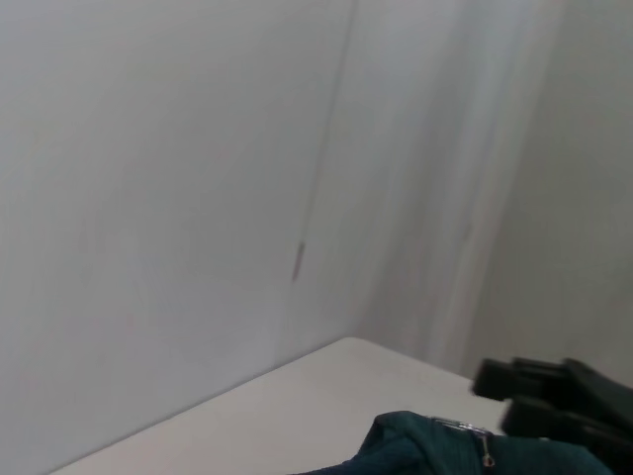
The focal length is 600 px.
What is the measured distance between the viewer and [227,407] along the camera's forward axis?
57.8cm

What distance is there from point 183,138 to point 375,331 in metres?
0.593

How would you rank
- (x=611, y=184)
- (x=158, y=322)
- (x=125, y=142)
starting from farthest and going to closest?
(x=611, y=184) > (x=158, y=322) > (x=125, y=142)

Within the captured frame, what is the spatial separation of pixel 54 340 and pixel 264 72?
26.3 cm

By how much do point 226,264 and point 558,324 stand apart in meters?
1.303

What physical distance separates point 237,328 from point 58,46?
325mm

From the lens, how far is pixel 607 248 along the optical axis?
5.027 ft

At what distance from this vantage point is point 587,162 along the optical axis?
1.548 metres

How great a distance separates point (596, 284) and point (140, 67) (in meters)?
1.449

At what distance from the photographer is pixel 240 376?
0.619 meters

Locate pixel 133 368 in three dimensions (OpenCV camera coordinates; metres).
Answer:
(-0.136, 0.099, 0.466)

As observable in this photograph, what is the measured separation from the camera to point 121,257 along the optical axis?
0.418m

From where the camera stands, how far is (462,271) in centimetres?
139.7

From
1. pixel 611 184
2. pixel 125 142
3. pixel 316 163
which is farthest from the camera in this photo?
pixel 611 184

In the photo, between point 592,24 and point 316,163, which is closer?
point 316,163

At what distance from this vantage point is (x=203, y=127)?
0.453 meters

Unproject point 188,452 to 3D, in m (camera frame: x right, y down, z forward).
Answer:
(-0.098, 0.172, 0.490)

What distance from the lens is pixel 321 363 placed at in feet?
2.407

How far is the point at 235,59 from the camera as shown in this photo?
46.3cm

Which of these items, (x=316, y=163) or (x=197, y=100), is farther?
(x=316, y=163)

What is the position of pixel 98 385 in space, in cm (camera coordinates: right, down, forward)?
(-15.3, 10.5, 43.8)

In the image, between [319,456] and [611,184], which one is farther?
[611,184]
